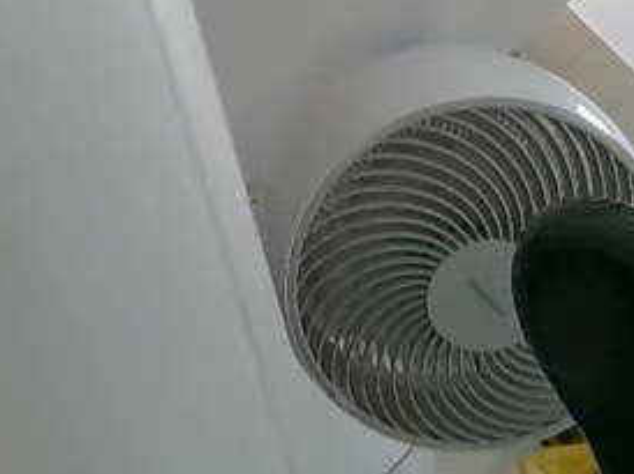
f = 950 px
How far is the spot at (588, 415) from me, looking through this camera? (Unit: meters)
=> 0.094 meters.
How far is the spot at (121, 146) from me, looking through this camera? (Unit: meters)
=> 0.055 meters.
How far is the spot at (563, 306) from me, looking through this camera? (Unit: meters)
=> 0.096 meters.
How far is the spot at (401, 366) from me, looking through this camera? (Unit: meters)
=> 0.631 meters.
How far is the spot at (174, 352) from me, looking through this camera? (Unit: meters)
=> 0.060 meters.
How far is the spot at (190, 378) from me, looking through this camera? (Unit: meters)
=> 0.061 meters.
